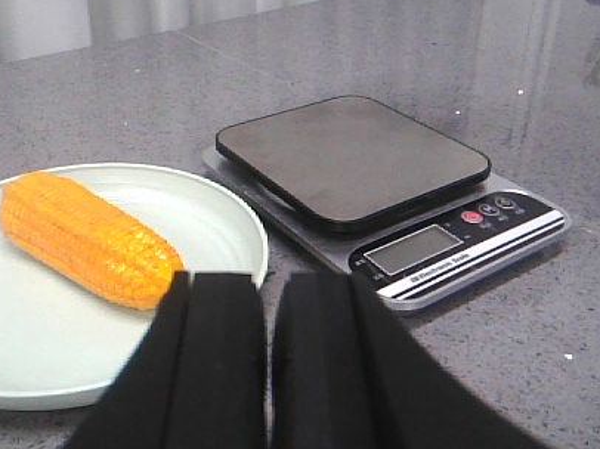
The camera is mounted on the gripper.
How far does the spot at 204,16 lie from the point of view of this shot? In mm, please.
813mm
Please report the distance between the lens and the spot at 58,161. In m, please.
0.523m
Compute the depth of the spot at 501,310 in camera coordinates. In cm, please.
38.5cm
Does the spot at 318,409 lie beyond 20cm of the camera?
No
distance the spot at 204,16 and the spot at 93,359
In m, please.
0.555m
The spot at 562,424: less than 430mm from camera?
Yes
